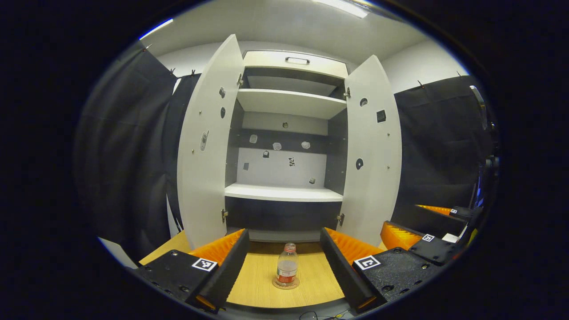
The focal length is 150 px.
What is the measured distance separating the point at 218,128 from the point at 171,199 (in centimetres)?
83.7

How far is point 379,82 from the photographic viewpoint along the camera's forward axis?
286 mm

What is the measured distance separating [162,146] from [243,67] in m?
0.811

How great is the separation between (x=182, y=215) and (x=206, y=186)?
120 millimetres

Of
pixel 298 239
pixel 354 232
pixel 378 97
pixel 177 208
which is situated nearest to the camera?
pixel 378 97

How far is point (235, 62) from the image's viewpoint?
0.354 meters

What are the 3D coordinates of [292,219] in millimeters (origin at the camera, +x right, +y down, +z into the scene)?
(44, 333, 670)

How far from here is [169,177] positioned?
754 mm

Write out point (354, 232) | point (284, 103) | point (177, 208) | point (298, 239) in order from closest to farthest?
point (354, 232)
point (298, 239)
point (284, 103)
point (177, 208)

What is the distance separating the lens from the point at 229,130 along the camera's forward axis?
1.513 feet

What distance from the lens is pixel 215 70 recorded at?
0.826 feet

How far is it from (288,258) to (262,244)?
33.3cm

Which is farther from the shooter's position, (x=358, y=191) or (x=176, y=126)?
(x=176, y=126)

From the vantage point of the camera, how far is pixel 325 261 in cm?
44.4

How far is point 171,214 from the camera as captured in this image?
2.428 ft

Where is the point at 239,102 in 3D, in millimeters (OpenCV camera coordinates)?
(-207, -321, 591)

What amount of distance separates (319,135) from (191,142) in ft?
2.136

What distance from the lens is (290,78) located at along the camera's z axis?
57.4 cm

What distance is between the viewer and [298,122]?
750mm

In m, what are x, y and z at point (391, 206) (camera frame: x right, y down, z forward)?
(0.252, 0.118, 0.248)

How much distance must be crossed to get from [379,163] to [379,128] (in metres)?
0.109

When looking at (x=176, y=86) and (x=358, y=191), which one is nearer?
(x=358, y=191)
